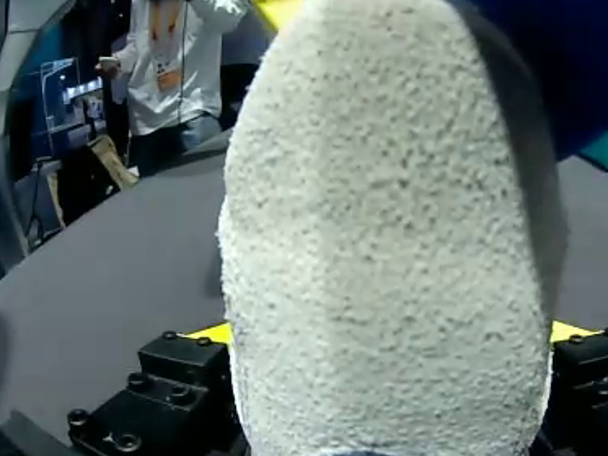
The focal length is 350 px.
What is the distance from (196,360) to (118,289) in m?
0.175

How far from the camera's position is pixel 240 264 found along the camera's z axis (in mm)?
59

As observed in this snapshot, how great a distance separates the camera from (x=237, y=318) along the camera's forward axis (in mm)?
60

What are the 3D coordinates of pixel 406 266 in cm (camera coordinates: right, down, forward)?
(1.4, 0.5, 4.5)

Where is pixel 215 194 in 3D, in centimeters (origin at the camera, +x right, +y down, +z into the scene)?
(-9.5, -3.4, 36.2)

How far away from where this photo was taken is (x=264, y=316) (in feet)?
0.183

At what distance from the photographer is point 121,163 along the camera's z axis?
1.733 meters

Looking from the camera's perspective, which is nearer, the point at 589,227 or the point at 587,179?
the point at 589,227

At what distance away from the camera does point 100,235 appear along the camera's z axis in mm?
300

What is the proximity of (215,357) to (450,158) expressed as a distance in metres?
0.071

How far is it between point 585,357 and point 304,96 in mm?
81

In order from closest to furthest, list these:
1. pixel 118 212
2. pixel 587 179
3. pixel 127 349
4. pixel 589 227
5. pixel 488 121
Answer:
pixel 488 121, pixel 127 349, pixel 589 227, pixel 587 179, pixel 118 212

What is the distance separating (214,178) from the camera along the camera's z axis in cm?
41.6

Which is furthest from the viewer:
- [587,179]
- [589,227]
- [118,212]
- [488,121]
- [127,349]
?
[118,212]

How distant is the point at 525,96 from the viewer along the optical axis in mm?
40

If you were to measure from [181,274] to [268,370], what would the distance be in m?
0.187

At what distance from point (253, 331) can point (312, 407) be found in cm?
1.6

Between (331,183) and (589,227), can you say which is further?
(589,227)

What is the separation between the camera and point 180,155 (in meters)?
0.557

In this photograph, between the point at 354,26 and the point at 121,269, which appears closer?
the point at 354,26

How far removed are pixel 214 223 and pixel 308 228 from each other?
256mm

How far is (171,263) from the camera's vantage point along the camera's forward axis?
0.794 ft

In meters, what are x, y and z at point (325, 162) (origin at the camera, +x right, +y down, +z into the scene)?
(0.003, -0.009, 0.049)
